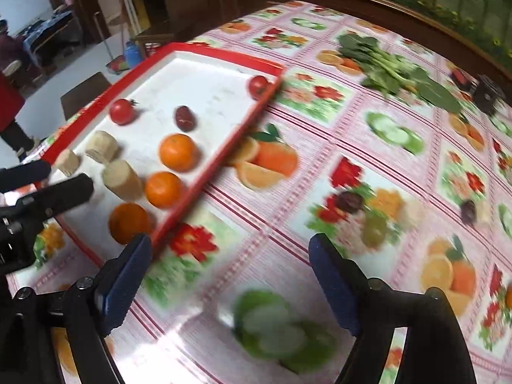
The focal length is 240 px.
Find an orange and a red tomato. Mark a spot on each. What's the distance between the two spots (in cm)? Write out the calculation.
Orange: at (179, 154), depth ≈ 20.9 cm
Red tomato: at (122, 113), depth ≈ 25.9 cm
Gap in the image plane ≈ 10.1 cm
Depth gap = 25.9 − 20.9 = 5.0 cm
Distance = √(gap in the image plane² + depth gap²) = √(10.1² + 5.0²) = 11.3 cm
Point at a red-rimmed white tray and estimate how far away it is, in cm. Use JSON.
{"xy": [207, 80], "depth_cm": 31.1}
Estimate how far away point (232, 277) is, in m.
0.167
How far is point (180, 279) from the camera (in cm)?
16.9
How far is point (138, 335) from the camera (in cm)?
14.2
